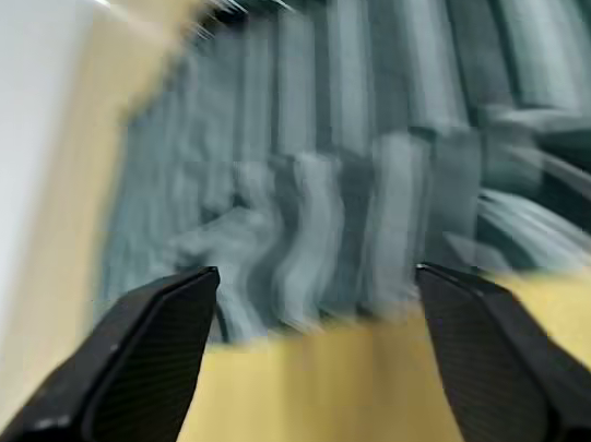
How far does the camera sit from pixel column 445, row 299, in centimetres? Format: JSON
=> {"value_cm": 7.8}
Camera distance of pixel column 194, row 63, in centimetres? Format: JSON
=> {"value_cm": 31.7}
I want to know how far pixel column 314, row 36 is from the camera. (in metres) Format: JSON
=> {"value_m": 0.219}
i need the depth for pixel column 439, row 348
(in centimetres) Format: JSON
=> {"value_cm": 8.1}
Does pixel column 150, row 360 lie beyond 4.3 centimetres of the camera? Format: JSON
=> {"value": true}
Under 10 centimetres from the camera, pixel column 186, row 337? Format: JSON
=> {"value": true}
